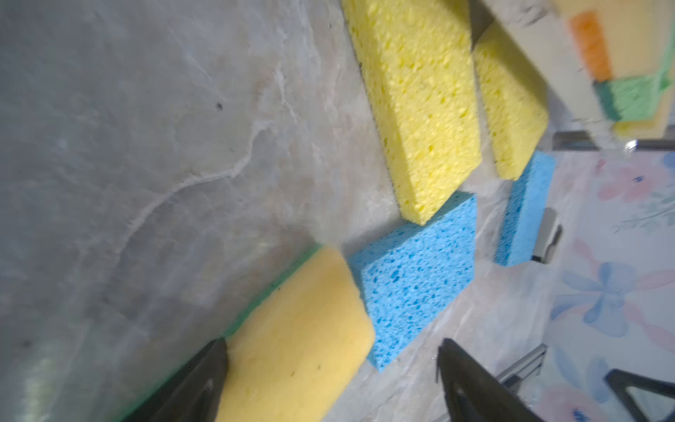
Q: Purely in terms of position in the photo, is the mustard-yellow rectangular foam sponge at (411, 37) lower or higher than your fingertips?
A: higher
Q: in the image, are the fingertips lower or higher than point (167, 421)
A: higher
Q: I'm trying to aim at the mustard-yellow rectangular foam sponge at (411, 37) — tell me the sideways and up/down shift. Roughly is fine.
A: right 0.04 metres / up 0.11 metres
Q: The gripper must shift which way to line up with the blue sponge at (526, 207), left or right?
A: right
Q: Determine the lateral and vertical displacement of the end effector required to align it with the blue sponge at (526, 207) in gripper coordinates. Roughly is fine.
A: right 0.21 metres / down 0.02 metres
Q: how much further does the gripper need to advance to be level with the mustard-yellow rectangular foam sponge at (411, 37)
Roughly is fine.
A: 0.07 metres
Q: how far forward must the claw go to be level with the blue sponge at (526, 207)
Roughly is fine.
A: 0.17 metres
